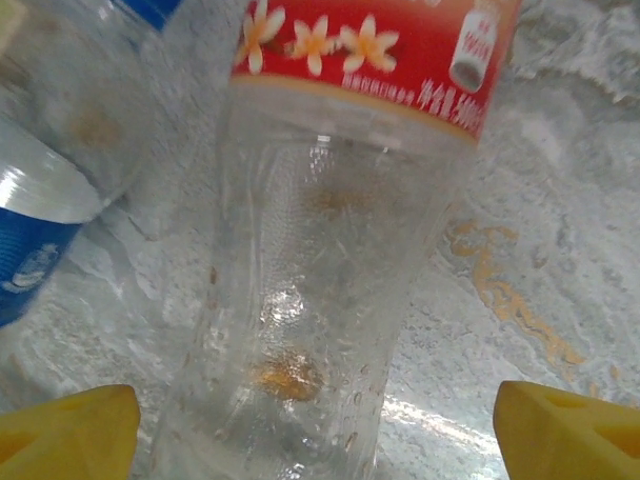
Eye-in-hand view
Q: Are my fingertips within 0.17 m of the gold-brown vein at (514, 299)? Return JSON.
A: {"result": true}
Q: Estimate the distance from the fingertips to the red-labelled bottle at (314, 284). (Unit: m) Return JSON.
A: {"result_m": 0.052}
